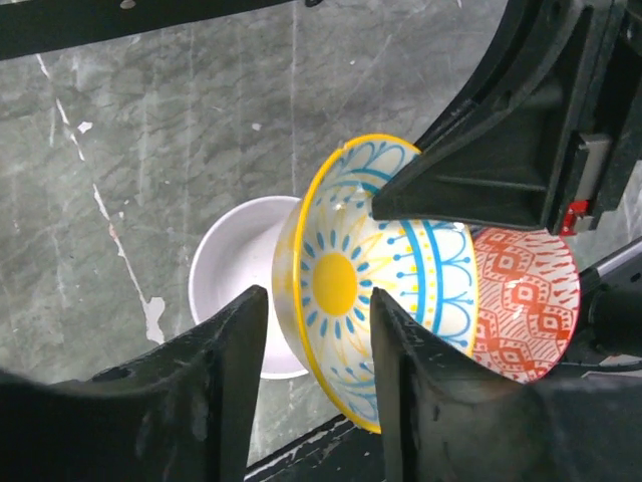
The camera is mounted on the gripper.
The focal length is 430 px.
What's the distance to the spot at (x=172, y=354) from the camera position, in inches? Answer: 3.4
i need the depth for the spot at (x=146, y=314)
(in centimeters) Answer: 28.9
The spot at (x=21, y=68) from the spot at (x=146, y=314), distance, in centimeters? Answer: 17.2
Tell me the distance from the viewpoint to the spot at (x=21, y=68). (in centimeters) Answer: 27.5
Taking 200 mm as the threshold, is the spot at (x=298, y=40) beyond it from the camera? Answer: yes
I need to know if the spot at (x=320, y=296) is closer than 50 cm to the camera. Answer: yes
